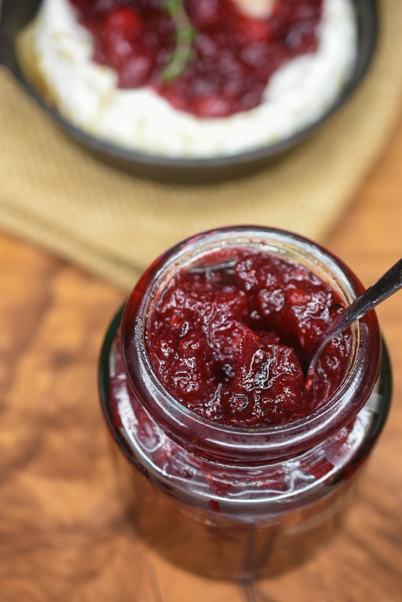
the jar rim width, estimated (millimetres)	67
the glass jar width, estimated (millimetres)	75
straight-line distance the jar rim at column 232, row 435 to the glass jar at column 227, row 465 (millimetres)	14
